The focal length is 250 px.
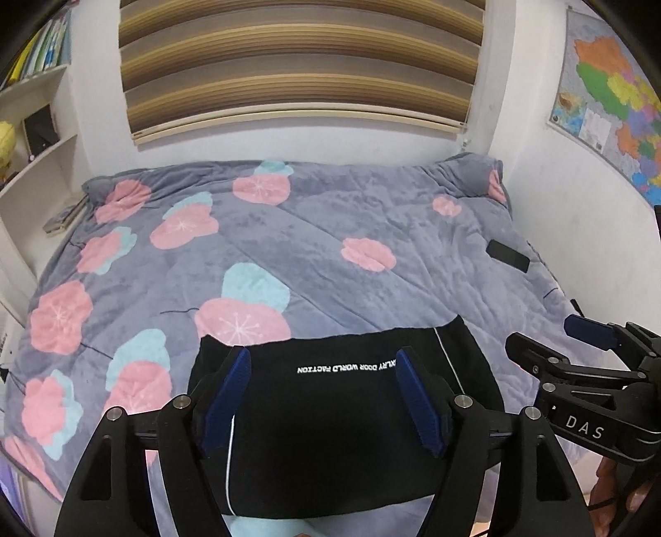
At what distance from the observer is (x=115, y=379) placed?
1.259 ft

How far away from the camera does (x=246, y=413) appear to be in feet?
1.119

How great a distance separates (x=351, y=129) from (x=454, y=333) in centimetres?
82.8

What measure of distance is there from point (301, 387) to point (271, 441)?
0.319 feet

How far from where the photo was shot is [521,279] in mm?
618

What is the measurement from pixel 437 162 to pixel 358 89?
45.3 cm

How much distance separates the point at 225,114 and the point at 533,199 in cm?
122.6

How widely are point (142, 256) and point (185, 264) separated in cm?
17.2

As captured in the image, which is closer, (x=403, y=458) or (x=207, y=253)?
(x=403, y=458)

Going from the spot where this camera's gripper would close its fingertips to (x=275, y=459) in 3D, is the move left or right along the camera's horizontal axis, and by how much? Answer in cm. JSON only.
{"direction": "left", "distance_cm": 6.9}

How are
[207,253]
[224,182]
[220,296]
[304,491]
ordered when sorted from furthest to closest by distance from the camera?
[224,182]
[207,253]
[220,296]
[304,491]

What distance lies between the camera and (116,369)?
15.72 inches

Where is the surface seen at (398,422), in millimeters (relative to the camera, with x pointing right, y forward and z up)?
(110, 333, -210)

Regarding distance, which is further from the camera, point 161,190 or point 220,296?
point 161,190

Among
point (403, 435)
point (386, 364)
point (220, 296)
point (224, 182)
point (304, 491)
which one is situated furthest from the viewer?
point (224, 182)

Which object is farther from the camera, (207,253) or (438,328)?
(207,253)

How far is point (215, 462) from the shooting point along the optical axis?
0.281m

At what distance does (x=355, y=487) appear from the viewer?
0.886 ft

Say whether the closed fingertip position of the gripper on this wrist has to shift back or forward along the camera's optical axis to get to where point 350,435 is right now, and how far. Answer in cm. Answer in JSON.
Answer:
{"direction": "forward", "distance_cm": 19.0}

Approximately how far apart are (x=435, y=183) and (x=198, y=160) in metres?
0.960

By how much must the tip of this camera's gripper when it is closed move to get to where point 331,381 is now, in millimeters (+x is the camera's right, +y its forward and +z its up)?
(10, 242, -117)

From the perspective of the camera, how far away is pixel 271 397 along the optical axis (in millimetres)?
358

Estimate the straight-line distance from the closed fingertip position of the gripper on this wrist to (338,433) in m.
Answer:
0.265

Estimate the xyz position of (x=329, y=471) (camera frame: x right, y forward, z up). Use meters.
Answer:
(0.007, 0.285, -0.262)

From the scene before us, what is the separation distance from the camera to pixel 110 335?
0.450m

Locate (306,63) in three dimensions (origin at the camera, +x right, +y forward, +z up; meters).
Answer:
(-0.061, 0.629, 0.741)

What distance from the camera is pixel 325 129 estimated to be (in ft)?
2.828
